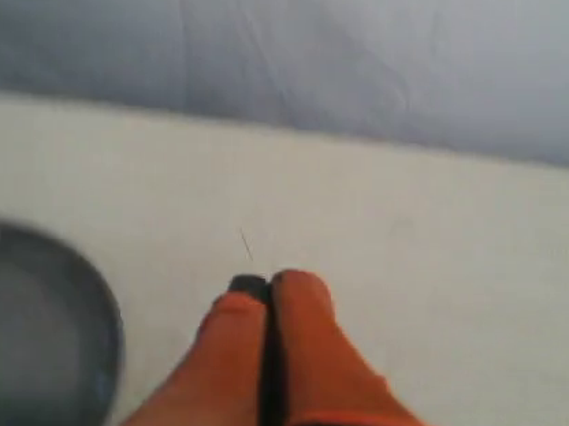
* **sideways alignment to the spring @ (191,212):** no spring in view
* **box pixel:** not in frame
